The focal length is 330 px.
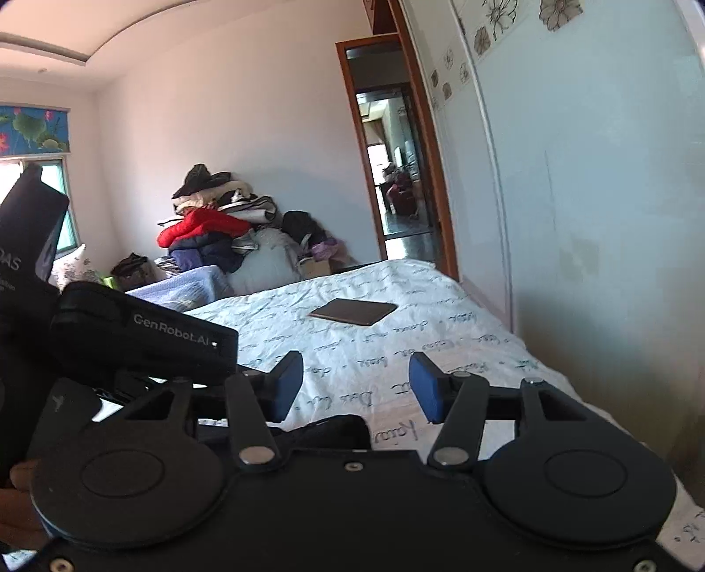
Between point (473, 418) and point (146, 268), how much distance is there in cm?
346.6

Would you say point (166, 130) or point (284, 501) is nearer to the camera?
point (284, 501)

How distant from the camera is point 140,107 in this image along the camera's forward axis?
2.38 metres

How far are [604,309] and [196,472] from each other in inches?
25.39

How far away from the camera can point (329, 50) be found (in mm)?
2305

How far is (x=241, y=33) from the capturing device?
2200 mm

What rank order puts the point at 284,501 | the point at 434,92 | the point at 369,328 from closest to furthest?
the point at 284,501 < the point at 369,328 < the point at 434,92

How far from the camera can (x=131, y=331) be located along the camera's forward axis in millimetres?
100

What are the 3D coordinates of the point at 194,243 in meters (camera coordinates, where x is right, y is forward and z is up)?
(-1.109, 2.057, 0.293)

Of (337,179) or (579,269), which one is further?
(337,179)

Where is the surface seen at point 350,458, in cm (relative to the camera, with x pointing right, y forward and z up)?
(-0.1, 5.7, -3.3)

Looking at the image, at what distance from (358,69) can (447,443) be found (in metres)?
3.24

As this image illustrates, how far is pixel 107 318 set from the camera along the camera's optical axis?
94 millimetres

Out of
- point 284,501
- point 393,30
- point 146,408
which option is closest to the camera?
point 284,501

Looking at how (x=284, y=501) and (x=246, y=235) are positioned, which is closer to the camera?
(x=284, y=501)

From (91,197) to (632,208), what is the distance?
3791mm

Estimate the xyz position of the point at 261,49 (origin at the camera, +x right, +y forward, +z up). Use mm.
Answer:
(-833, 2274, 2103)

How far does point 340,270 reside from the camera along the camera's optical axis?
2686 mm

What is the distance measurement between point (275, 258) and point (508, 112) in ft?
6.24

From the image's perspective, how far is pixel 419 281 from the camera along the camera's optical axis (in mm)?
635

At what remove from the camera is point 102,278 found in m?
2.20

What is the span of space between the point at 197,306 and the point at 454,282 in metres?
1.01

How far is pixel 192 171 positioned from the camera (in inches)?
89.91
